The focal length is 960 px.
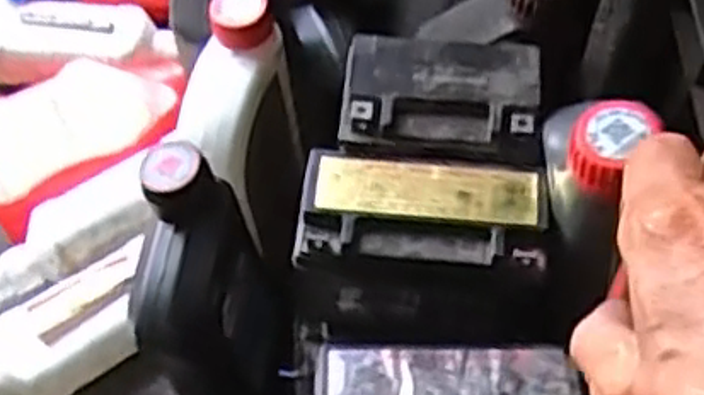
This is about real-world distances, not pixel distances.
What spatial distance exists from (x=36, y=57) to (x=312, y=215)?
46.1 cm

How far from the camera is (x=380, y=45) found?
0.561 metres

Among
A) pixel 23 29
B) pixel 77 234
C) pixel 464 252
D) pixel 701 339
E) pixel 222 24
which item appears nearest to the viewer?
pixel 701 339

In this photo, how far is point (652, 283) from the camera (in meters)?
0.260

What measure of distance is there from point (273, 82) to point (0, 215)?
276 mm

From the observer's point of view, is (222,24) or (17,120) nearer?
(222,24)

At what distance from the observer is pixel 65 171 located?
2.581 ft

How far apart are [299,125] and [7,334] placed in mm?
275

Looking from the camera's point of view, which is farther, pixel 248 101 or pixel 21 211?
pixel 21 211

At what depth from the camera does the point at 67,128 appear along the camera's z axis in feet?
2.650

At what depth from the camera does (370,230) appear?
1.720 feet

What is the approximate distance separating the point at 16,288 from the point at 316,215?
342mm

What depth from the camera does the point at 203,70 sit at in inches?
26.09

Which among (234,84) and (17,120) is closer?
(234,84)

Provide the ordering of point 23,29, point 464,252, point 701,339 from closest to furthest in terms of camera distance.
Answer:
point 701,339 < point 464,252 < point 23,29

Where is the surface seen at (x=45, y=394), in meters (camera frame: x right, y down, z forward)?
(-0.233, 0.150, 0.713)

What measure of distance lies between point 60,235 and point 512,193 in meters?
0.378

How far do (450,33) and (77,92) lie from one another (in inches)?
14.33

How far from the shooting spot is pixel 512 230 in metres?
0.518

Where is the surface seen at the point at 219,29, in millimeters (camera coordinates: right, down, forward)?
(-91, -114, 653)

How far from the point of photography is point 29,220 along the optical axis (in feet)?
2.483

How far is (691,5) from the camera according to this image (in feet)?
2.032

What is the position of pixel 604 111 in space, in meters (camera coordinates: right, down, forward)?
(0.124, -0.042, 0.477)
